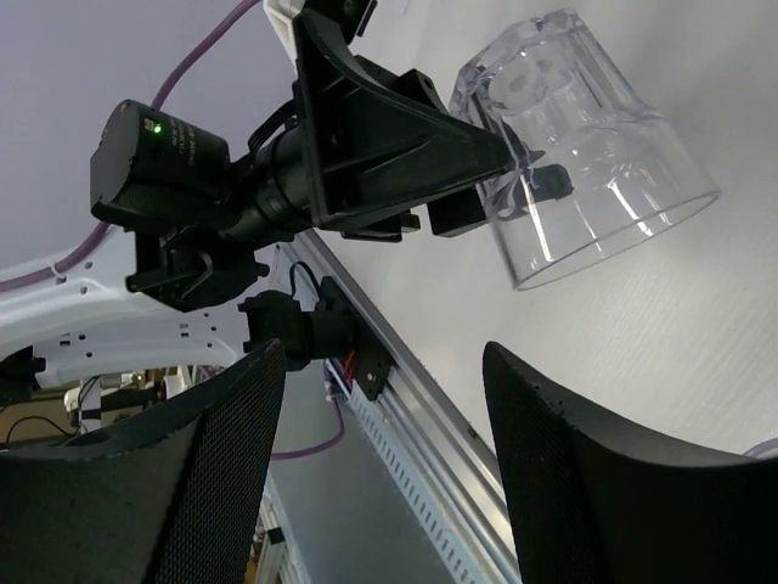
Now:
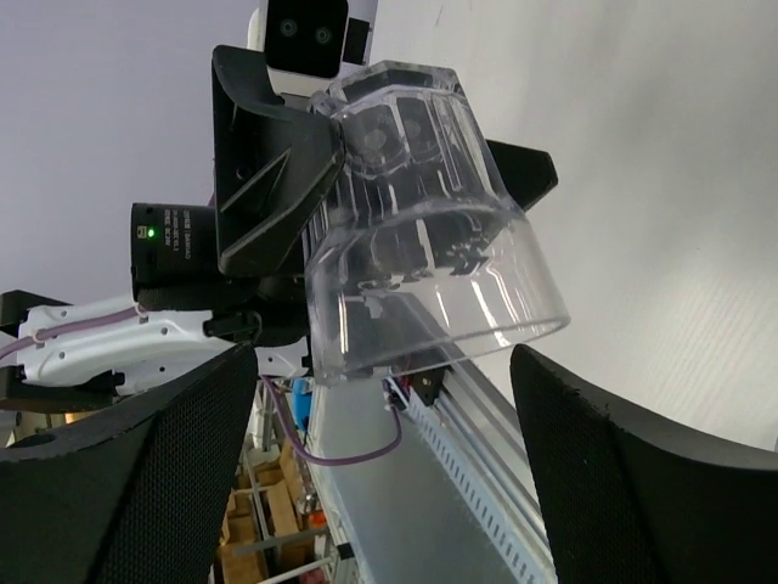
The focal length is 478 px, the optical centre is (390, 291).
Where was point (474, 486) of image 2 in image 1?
[414, 482]
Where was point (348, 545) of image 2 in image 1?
[278, 530]
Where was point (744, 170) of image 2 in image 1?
[697, 210]
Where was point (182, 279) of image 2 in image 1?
moved
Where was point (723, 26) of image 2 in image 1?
[689, 68]
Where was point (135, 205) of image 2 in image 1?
moved
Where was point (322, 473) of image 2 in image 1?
hidden
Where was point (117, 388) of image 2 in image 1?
[37, 376]
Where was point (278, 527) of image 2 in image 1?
hidden
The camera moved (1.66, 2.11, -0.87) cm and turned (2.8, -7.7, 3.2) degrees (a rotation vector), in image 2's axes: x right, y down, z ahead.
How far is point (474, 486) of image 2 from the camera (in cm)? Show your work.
Same point in image 1: (414, 482)
Lens distortion: small
Without the rotation = (414, 482) rotated by (-2.8, 7.7, -3.2) degrees = (492, 510)
Disparity in y = 510 − 486 = 24 px
Pixels from centre = 510 − 291 = 219 px
Depth = (focal length × move down − pixels from centre × move ahead) / disparity = (478 × 2.11 − 219 × (-0.87)) / 24 = (1008.58 − (-190.53)) / 24 = 1199.11 / 24 = 50.0 cm
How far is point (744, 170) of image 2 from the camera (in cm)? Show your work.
Same point in image 1: (697, 210)
Lens distortion: small
Without the rotation = (697, 210) rotated by (-2.8, 7.7, -3.2) degrees = (789, 206)
Disparity in x = 789 − 744 = 45 px
Pixels from centre = 789 − 390 = 399 px
Depth = (focal length × move right − pixels from centre × move ahead) / disparity = (478 × 1.66 − 399 × (-0.87)) / 45 = (793.48 − (-347.13)) / 45 = 1140.61 / 45 = 25.3 cm
